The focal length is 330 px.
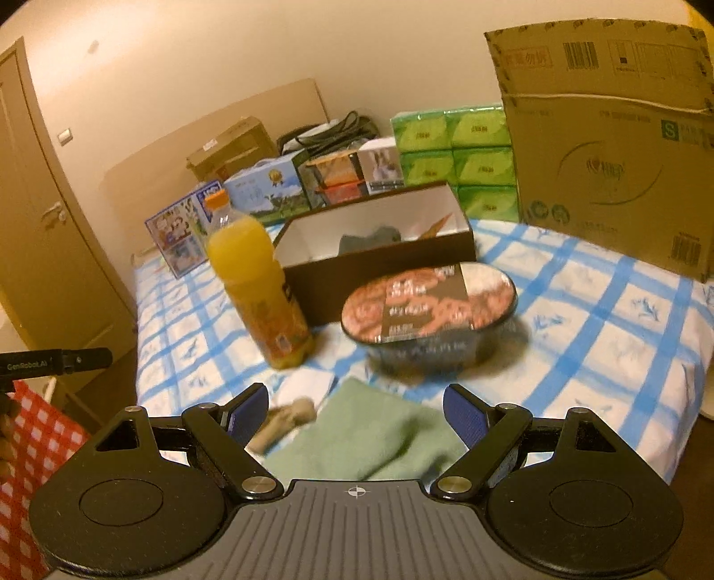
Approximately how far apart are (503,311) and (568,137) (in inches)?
14.06

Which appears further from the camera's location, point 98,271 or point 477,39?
point 98,271

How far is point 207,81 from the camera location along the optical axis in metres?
1.417

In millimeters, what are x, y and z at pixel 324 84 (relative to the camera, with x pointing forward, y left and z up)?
(1680, 194, 1355)

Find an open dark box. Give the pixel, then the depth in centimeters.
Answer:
[379, 263], 46.9 centimeters

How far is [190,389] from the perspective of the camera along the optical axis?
519mm

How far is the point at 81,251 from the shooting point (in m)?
1.378

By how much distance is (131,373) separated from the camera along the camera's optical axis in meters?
1.535

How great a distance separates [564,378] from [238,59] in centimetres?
210.6

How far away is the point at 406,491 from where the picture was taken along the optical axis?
0.056 meters

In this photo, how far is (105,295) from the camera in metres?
1.542

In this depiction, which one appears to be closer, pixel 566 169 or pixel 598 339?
pixel 598 339

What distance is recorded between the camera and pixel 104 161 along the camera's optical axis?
1281 millimetres

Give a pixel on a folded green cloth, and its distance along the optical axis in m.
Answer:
(375, 437), 0.311 m

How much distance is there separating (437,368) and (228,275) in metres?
0.290

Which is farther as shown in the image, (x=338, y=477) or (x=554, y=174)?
(x=554, y=174)

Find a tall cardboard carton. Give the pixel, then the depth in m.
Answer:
[612,147], 0.358 m

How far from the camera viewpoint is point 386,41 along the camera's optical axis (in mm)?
1147

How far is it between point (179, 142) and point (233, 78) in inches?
19.51

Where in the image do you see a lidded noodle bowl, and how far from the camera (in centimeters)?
[429, 312], 36.9 centimeters

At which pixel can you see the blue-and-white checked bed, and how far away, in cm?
(603,321), 36.7 cm

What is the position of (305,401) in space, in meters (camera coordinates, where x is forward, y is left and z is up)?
(0.414, 0.064, -0.118)
